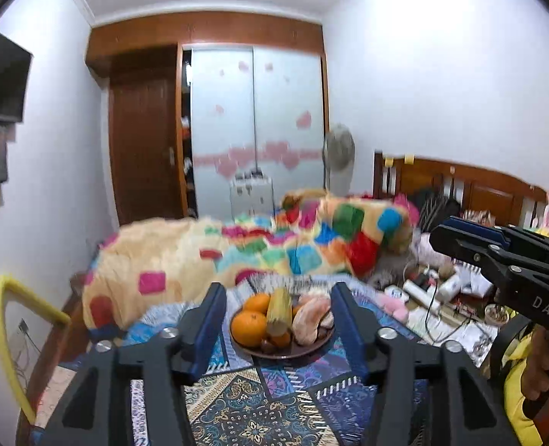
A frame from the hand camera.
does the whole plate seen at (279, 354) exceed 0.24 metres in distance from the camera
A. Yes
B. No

A

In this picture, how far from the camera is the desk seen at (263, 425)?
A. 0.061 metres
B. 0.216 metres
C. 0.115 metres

B

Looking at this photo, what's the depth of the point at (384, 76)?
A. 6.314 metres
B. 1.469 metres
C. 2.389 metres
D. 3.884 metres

B

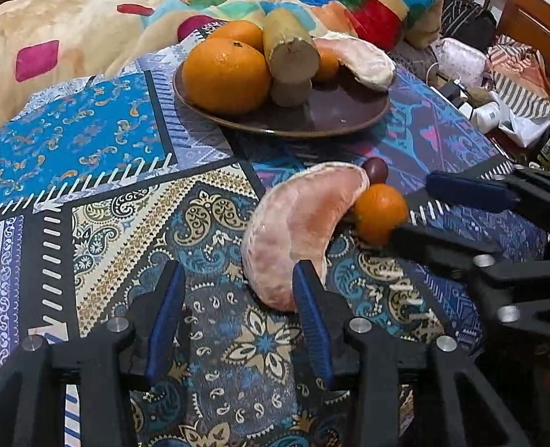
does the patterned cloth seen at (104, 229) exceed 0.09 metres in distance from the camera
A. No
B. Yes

B

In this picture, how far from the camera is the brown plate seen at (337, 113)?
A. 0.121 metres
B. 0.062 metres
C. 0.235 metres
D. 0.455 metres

C

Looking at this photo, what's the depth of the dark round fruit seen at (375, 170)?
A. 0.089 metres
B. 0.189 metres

B

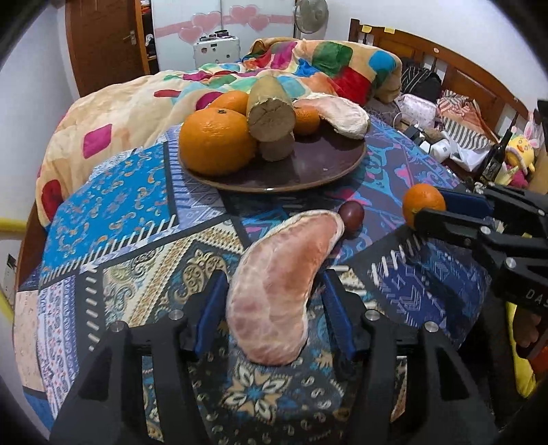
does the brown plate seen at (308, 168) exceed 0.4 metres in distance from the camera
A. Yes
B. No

B

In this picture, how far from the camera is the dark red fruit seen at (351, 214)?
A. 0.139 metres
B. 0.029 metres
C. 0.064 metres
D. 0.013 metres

A

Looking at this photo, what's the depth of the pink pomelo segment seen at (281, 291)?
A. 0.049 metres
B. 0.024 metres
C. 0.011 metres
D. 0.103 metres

D

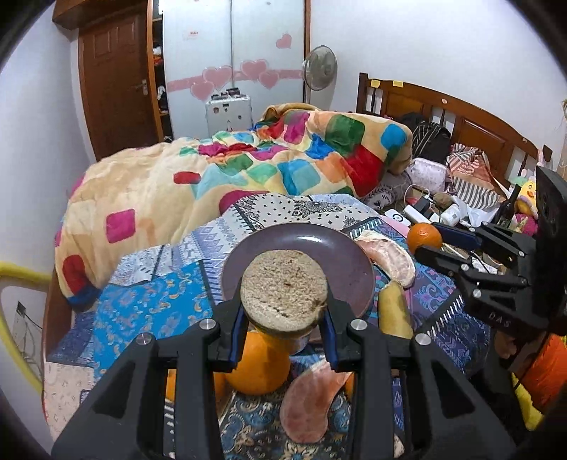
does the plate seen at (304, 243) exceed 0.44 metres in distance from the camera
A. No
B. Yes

A

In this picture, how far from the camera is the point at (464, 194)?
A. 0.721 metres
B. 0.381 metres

A

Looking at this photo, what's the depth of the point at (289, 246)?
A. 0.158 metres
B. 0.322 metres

B

